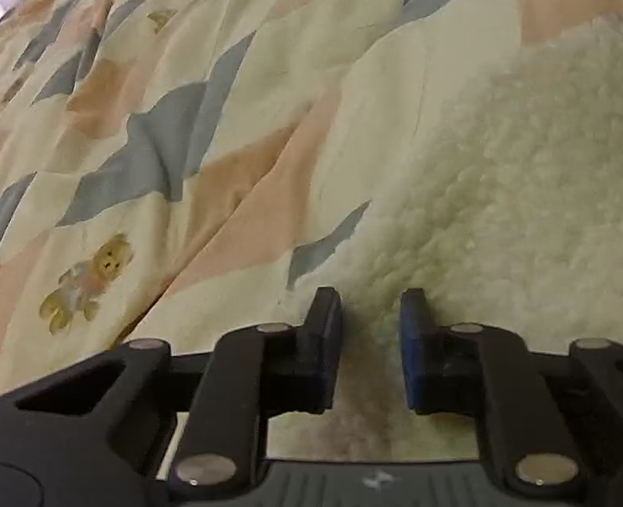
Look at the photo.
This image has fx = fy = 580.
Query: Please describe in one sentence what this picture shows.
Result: The picture shows the dark jaws of a gripper in front of a cream fabric cover patterned with grey and peach shapes and a teddy bear, with a fluffy cream textile on the right.
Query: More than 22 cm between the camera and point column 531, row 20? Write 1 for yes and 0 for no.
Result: 1
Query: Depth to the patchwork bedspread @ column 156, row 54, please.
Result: Approximately 52.8 cm.
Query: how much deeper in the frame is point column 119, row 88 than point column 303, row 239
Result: Approximately 21.7 cm.
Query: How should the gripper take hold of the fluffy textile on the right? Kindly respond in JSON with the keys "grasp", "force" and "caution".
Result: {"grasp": "Pinch a raised fold or an accessible edge of the textile between the two jaws.", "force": "Close gently but firmly enough to prevent the soft material from slipping.", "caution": "Avoid catching the patterned fabric beside it, and lift slowly so that the pile is not pulled."}
